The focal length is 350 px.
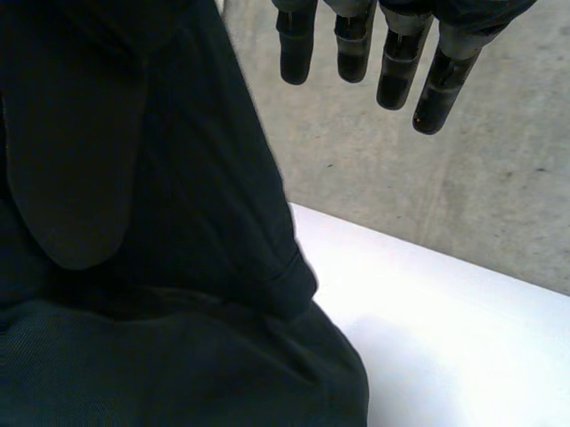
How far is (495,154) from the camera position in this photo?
536 millimetres

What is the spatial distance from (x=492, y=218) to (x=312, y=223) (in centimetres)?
29.8

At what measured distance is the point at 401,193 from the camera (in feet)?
2.074

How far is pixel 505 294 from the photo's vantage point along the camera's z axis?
46.2cm

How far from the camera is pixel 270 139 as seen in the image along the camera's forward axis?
0.801 m

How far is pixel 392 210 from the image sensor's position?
2.121ft

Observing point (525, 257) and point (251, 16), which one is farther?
point (251, 16)

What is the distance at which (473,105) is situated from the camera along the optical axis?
1.792ft

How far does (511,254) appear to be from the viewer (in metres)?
0.539

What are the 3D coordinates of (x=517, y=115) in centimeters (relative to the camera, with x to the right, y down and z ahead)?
(34.7, -14.1, 51.3)

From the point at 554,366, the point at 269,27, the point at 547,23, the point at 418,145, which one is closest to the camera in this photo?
the point at 554,366

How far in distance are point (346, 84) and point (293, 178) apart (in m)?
0.222

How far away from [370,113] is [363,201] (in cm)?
16.6

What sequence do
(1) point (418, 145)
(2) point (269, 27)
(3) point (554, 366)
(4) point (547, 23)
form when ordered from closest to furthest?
(3) point (554, 366) → (4) point (547, 23) → (1) point (418, 145) → (2) point (269, 27)

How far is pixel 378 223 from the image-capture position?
0.667 metres

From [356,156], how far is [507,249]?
298mm

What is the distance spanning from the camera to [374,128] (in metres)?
0.648

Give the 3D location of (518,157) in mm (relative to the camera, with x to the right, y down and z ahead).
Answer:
(353, -79, 518)

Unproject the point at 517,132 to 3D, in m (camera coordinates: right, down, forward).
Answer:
(0.350, -0.116, 0.515)

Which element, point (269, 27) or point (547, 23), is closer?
point (547, 23)

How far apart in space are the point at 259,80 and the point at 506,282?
62.4 centimetres

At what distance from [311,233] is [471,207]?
26.4 cm

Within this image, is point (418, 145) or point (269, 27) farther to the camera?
point (269, 27)
